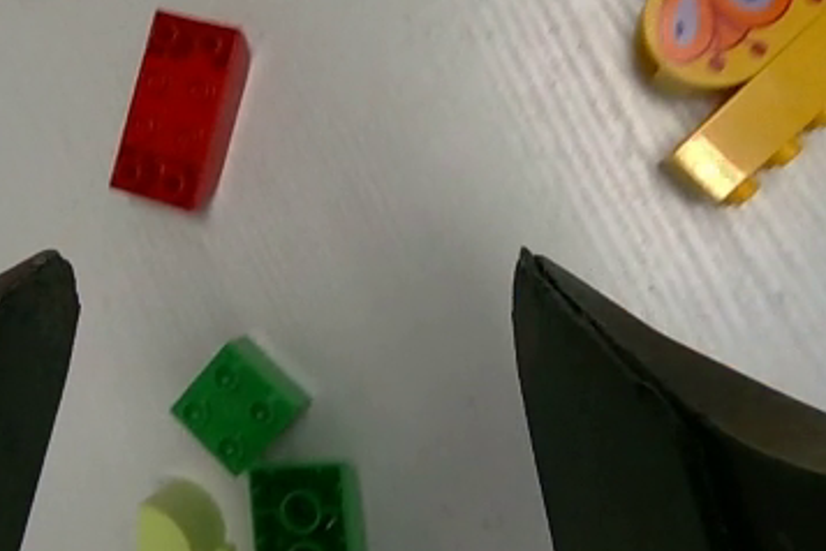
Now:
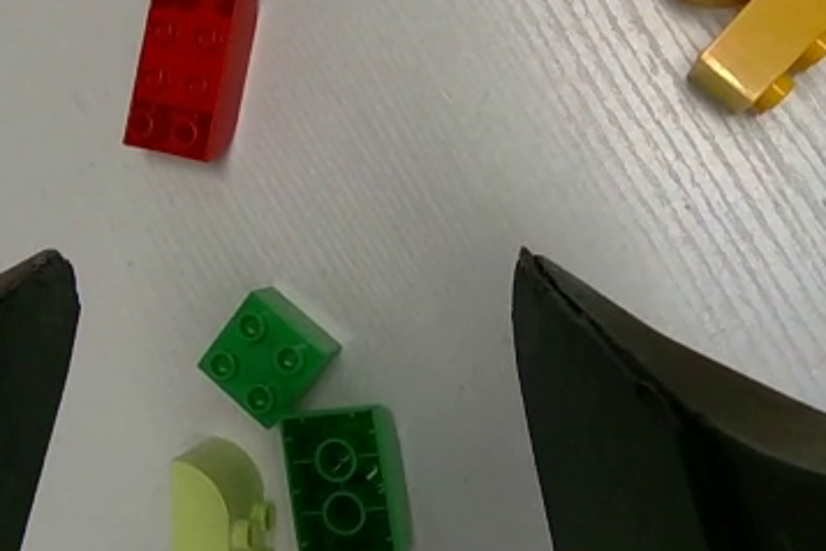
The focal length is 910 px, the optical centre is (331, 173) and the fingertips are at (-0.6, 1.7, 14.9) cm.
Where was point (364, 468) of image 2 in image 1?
[327, 522]
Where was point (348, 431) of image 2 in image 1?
[314, 485]
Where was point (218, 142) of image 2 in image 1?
[204, 193]
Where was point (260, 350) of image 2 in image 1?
[233, 400]
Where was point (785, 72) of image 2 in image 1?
[753, 173]
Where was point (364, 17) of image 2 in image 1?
[353, 80]
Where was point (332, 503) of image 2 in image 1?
out of view
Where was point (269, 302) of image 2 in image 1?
[244, 353]
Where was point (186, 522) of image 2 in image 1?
out of view
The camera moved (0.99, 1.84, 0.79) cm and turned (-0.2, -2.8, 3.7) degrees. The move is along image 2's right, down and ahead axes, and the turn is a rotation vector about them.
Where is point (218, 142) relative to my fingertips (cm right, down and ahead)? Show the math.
Match in image 1: (204, 193)
Lens distortion: small
With the camera's turn undone = (204, 193) rotated by (0.2, 2.8, -3.7) degrees = (250, 196)
Parallax in y = 196 - 142 = 54 px
Pixels from centre = 196 - 173 = 23 px
Depth = (focal length · move down - pixels from centre · move ahead) / parallax = (910 · 1.84 - 23 · 0.79) / 54 = (1674.4 - 18.17) / 54 = 1656.23 / 54 = 30.7 cm
Right of the camera = (x - centre x) · depth / focal length = (218 - 331) · 30.7 / 910 = -3.8 cm
Down from the camera = (y - centre y) · depth / focal length = (142 - 173) · 30.7 / 910 = -1.0 cm
From the fingertips = (right, down, depth) - fingertips = (-3.8, -1.0, 30.7) - (-0.6, 1.7, 14.9) = (-3.2, -2.7, 15.8) cm
Between the fingers? no
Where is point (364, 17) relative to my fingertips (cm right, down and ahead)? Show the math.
Match in image 1: (353, 80)
Lens distortion: small
With the camera's turn undone = (353, 80) rotated by (0.2, 2.8, -3.7) degrees = (391, 74)
Parallax in y = 74 - 17 = 57 px
Pixels from centre = 74 - 173 = -99 px
Depth = (focal length · move down - pixels from centre · move ahead) / parallax = (910 · 1.84 - (-99) · 0.79) / 57 = (1674.4 - (-78.21)) / 57 = 1752.61 / 57 = 30.7 cm
Right of the camera = (x - centre x) · depth / focal length = (364 - 331) · 30.7 / 910 = 1.1 cm
Down from the camera = (y - centre y) · depth / focal length = (17 - 173) · 30.7 / 910 = -5.3 cm
From the fingertips = (right, down, depth) - fingertips = (1.1, -5.3, 30.7) - (-0.6, 1.7, 14.9) = (1.7, -7.0, 15.8) cm
Between the fingers? no
